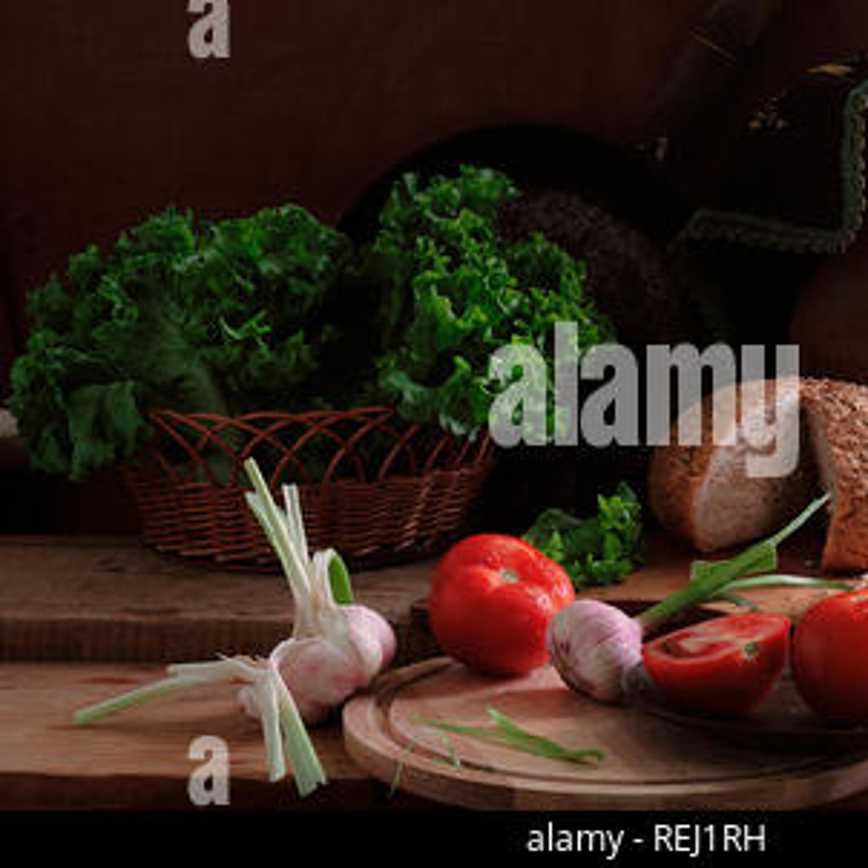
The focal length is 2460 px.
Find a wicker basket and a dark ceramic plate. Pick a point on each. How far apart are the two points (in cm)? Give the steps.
Wicker basket: at (329, 469), depth: about 140.9 cm
Dark ceramic plate: at (800, 717), depth: about 123.1 cm
Gap across the image: about 28.5 cm
Depth gap = 140.9 - 123.1 = 17.8 cm
Total distance = sqrt(gap across the image^2 + depth gap^2) = sqrt(28.5^2 + 17.8^2) = 33.6 cm
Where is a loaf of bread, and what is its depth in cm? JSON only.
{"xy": [823, 461], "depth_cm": 145.5}
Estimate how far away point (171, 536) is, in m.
1.479
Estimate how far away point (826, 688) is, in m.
1.205
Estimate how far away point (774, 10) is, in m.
1.659
